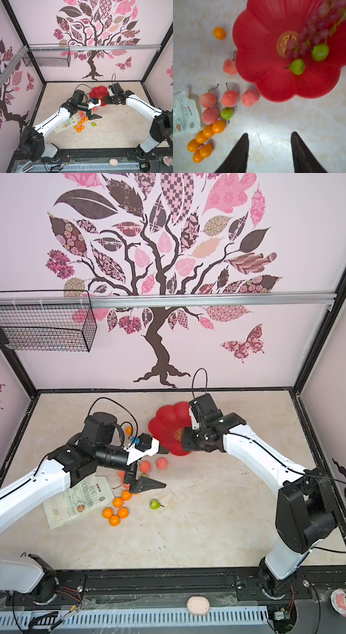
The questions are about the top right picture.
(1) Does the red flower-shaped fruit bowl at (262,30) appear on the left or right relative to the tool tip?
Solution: Left
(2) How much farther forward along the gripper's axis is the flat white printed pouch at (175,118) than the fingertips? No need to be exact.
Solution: 19 cm
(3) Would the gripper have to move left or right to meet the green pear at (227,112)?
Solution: Left
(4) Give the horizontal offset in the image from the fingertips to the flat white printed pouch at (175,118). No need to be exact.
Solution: Left 33 cm
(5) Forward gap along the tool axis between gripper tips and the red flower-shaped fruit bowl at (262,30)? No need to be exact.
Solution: 22 cm
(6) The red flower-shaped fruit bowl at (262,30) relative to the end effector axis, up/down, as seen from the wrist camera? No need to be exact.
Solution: Up 9 cm
